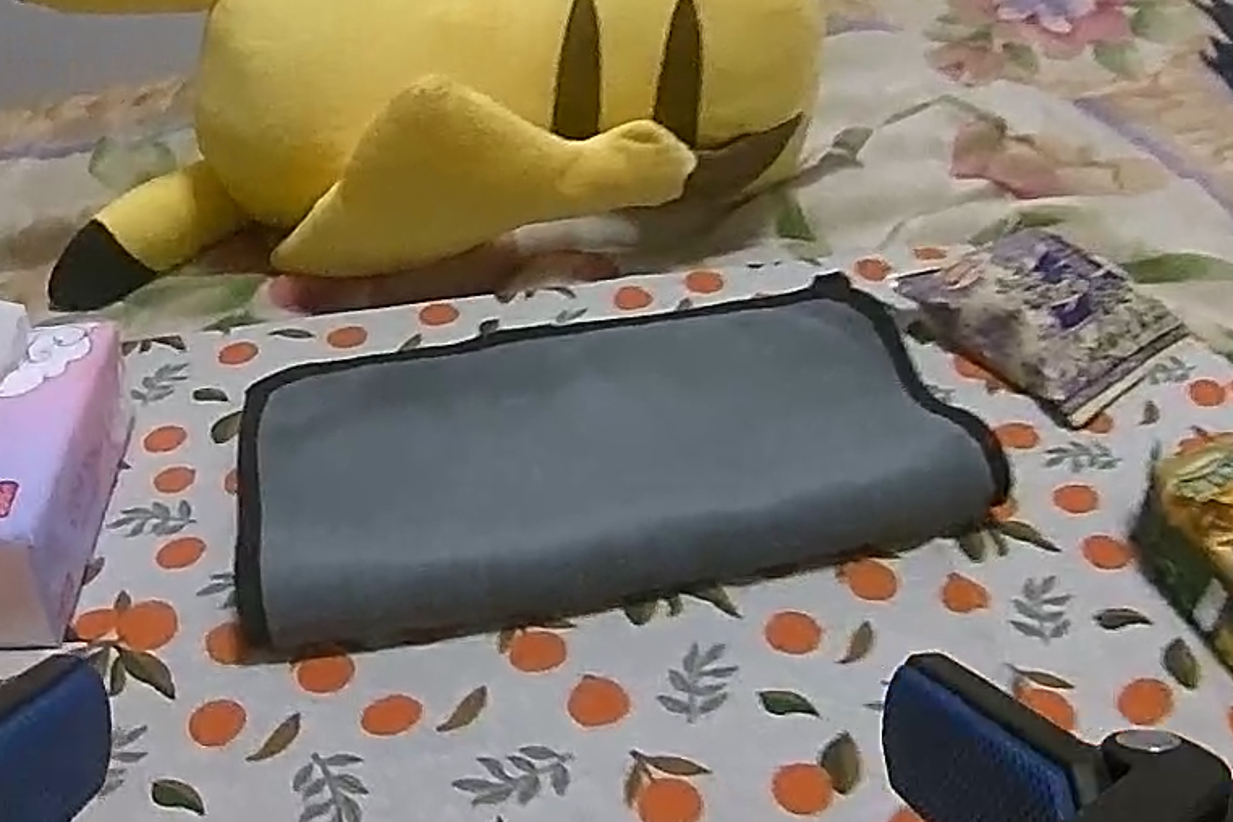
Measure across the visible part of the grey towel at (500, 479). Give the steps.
Physical span ≈ 30.1 cm
Endpoints: (239, 525), (944, 403)
Span in pixels = √((944 - 239)² + (525 - 403)²) = 715 px
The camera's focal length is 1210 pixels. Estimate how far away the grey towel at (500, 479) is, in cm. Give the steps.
Depth = focal length · physical span / span in pixels = 1210 · 30.1 / 715 = 50.9 cm
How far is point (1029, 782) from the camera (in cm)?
10.4
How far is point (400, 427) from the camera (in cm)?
52.4
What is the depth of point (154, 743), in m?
0.39
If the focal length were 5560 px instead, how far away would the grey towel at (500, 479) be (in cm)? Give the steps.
Depth = focal length · physical span / span in pixels = 5560 · 30.1 / 715 = 234.1 cm
